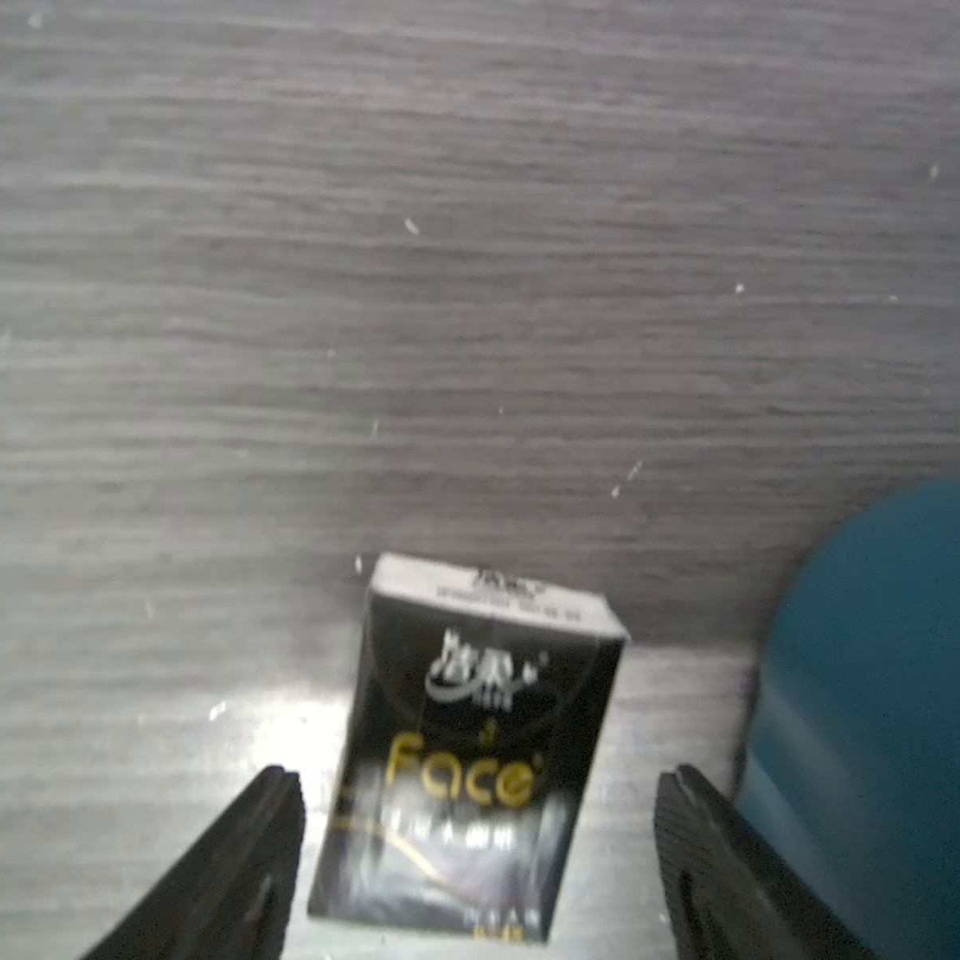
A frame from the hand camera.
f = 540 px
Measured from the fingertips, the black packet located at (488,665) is 0.8 inches away.
